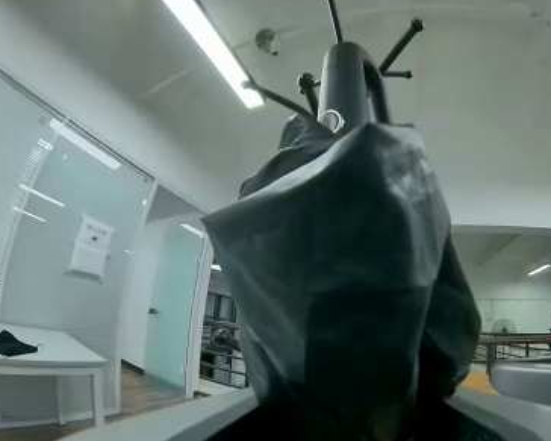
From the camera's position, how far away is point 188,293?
3108 mm

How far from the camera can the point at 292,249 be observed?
6.3 centimetres

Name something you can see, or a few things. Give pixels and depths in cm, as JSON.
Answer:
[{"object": "folded black fabric umbrella", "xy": [345, 328], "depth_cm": 5.7}]

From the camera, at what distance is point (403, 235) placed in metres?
0.054

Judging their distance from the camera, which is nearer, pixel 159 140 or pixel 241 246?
pixel 241 246

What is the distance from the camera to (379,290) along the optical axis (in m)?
0.054

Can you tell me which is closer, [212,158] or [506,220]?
[506,220]

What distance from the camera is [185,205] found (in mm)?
3331

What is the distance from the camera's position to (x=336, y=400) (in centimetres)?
5.7

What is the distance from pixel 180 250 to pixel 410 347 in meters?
3.565

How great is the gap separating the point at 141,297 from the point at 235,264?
3538 millimetres

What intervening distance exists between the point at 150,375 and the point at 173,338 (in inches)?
30.89

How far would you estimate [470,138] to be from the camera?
2.333 m

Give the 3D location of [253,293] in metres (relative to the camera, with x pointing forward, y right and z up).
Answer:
(0.072, -0.008, -0.022)

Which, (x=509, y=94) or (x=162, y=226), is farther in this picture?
(x=162, y=226)

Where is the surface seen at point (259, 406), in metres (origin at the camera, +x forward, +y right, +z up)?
(0.074, -0.011, -0.071)

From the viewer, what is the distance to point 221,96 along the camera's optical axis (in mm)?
2833

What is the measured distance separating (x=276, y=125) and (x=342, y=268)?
340.0 cm
